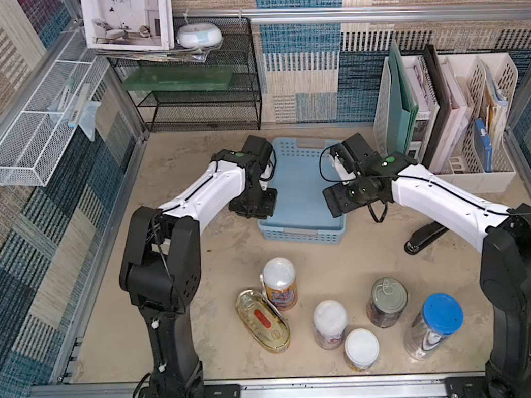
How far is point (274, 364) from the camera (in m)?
0.801
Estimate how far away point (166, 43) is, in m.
0.830
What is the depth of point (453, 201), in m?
0.569
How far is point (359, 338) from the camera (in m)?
0.765
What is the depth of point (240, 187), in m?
0.684
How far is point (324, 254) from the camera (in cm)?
95.7
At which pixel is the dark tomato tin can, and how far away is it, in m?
(389, 298), 0.784 m
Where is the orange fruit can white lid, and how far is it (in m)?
(362, 345), 0.759 m
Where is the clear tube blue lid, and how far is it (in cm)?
(441, 315), 66.2 cm
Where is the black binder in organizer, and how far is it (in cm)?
(432, 58), 93.9 cm
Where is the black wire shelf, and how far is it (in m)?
(204, 83), 0.957 m
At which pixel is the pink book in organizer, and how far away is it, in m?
(451, 144), 0.991 m
